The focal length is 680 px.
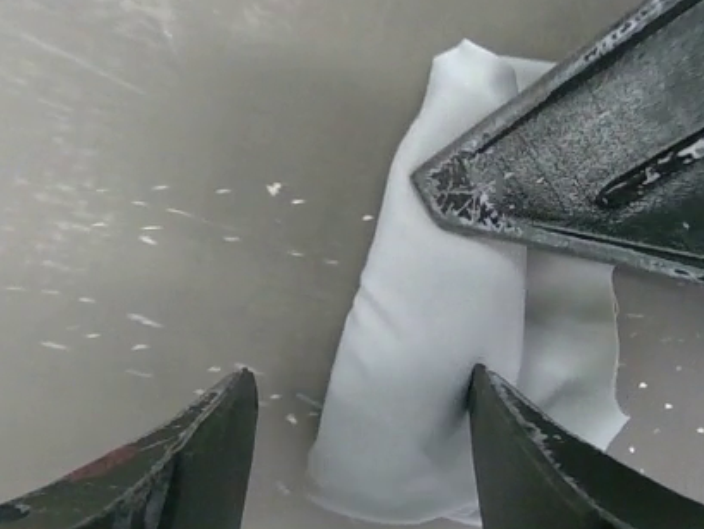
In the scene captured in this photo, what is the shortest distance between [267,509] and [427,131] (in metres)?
0.102

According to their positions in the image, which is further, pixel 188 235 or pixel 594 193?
pixel 188 235

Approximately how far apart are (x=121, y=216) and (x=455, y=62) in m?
0.079

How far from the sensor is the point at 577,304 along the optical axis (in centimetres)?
16.6

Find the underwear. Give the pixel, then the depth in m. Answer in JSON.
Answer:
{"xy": [422, 343], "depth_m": 0.144}

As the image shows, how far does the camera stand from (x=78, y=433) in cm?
15.6

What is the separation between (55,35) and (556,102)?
9.6 cm

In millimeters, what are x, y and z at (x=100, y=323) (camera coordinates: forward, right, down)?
(151, -55, 13)

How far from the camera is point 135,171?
143 millimetres

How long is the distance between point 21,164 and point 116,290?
32 millimetres

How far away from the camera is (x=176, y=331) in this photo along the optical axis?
154mm

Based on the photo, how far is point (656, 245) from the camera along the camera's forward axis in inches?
4.51

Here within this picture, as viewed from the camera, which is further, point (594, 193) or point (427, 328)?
point (427, 328)

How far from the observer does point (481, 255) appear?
5.59 inches

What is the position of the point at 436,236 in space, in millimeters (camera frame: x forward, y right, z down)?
(142, 18, -6)

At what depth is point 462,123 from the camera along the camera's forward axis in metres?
0.149

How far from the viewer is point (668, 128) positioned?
4.24 inches
